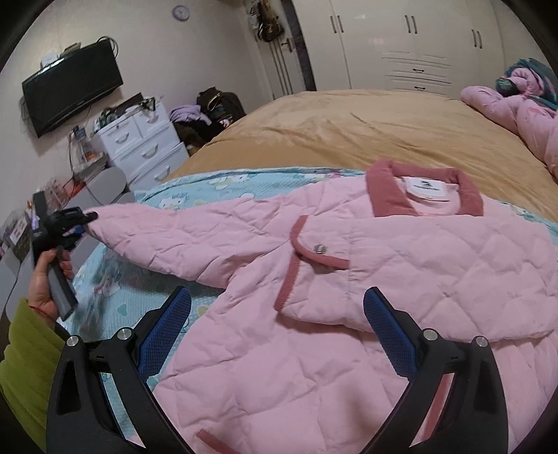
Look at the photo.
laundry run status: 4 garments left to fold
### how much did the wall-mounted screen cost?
can't tell from the photo

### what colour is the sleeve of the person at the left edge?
The sleeve is green.

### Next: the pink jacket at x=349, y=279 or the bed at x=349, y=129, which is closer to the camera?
the pink jacket

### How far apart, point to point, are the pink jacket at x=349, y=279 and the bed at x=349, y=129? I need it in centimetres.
approximately 57.9 cm

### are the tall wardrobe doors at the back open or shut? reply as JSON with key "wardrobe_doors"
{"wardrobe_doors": "shut"}

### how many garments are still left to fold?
4 garments

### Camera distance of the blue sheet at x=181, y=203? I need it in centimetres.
approximately 50.6 cm

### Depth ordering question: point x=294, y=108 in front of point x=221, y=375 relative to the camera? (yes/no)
no

